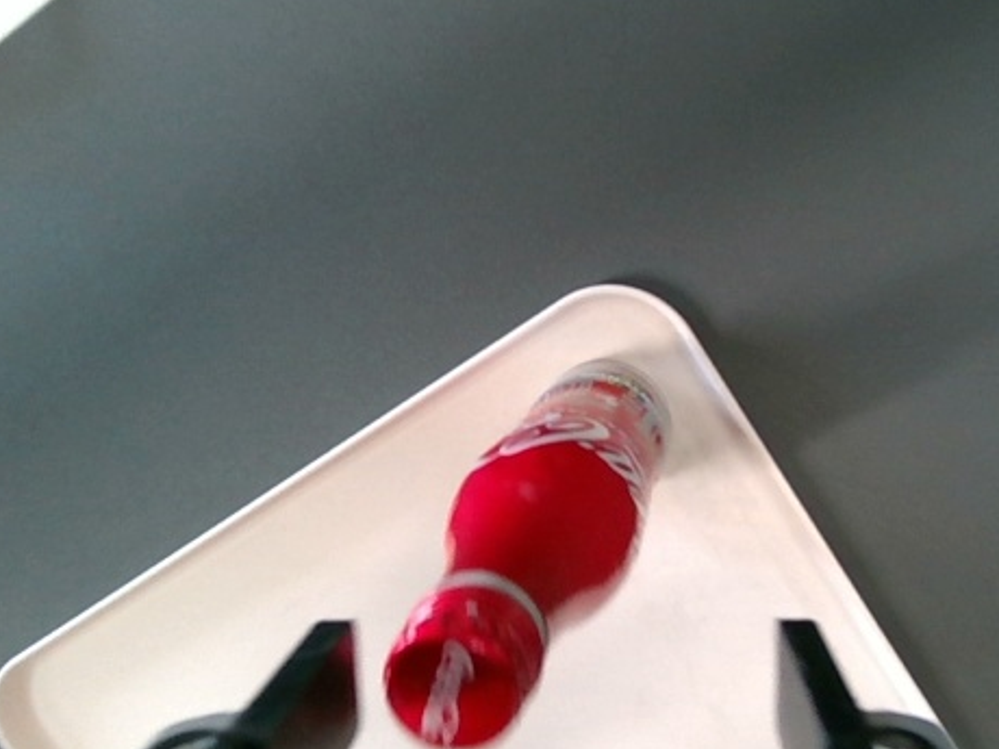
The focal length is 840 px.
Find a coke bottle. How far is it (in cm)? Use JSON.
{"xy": [537, 543], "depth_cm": 17.9}
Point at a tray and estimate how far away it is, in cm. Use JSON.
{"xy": [752, 708], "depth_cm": 34.1}
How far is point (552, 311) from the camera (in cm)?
32.3
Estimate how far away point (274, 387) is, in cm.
34.4
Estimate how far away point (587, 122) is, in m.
0.312
